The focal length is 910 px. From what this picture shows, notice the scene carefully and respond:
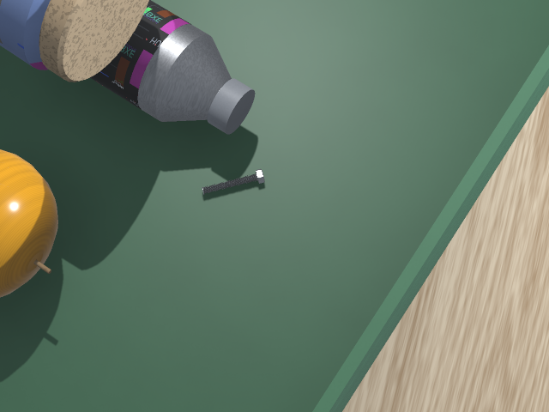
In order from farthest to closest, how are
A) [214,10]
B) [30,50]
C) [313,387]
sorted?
[214,10] → [313,387] → [30,50]

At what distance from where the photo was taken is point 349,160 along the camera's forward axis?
550mm

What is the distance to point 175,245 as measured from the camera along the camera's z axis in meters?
0.53

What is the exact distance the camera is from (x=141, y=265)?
0.53 m

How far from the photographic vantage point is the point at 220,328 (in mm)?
517

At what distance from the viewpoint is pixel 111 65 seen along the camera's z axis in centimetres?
52.1

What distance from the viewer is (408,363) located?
0.51 meters

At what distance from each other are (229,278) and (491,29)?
9.05 inches

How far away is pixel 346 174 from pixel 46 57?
0.621 ft

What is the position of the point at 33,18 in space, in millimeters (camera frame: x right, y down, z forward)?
(-117, -91, 441)

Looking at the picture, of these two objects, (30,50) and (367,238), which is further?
(367,238)

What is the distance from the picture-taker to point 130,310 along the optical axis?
52.2 cm

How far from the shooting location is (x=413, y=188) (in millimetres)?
543

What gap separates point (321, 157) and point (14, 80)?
199mm

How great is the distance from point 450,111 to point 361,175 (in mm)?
70

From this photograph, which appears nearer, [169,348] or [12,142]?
[169,348]

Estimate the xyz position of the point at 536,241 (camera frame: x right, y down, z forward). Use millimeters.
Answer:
(153, 21, 533)
